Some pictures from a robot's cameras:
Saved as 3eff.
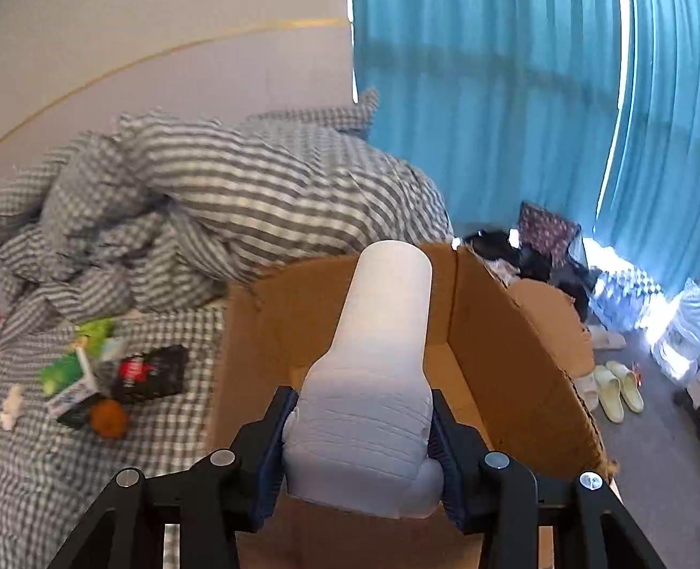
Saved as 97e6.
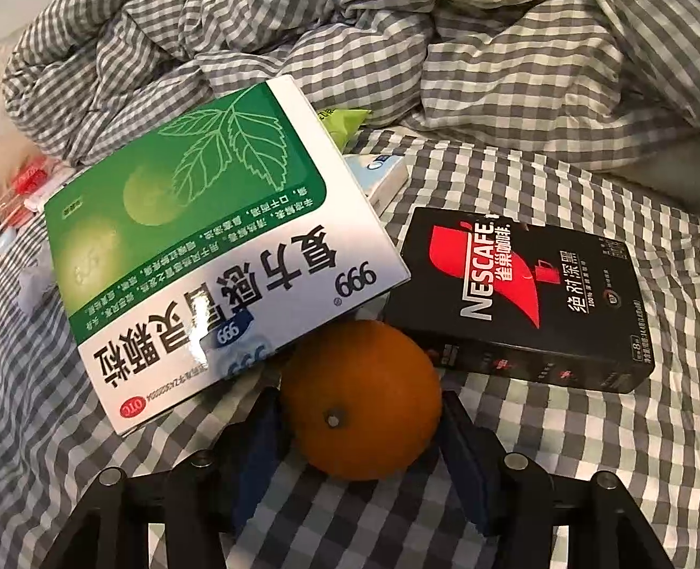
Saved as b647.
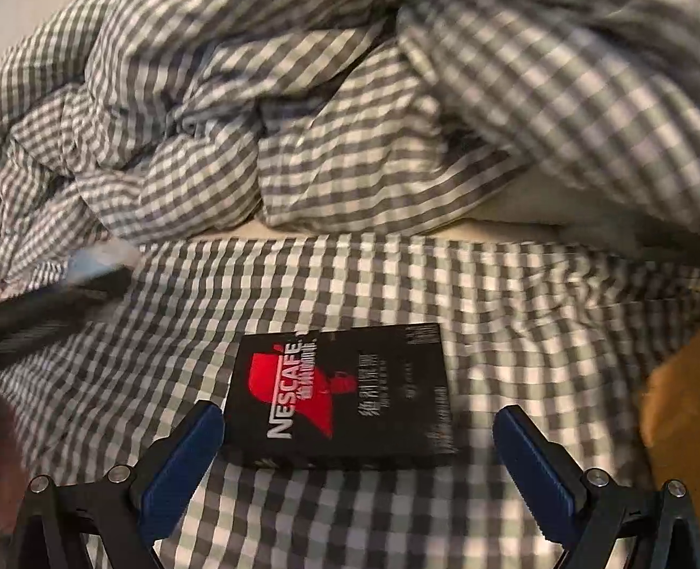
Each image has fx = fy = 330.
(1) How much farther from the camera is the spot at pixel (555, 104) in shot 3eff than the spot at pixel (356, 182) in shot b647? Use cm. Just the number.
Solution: 104.5
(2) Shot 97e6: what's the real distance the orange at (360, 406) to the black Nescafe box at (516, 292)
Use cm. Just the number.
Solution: 7.9
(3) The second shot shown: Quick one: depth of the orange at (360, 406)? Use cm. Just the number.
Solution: 8.7
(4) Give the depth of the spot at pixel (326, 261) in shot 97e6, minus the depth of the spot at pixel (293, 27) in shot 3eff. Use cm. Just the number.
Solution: -88.5
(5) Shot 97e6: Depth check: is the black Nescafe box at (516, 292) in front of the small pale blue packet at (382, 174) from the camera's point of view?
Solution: yes
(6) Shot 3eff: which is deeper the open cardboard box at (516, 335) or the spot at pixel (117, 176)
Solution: spot at pixel (117, 176)
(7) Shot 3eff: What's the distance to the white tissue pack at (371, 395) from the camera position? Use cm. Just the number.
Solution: 8.1
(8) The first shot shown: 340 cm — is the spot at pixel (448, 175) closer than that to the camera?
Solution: yes
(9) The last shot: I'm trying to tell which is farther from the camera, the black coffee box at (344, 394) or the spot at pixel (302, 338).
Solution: spot at pixel (302, 338)
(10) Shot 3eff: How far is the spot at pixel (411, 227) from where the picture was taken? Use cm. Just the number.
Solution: 39.8
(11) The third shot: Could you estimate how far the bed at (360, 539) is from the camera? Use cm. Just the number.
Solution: 12.2
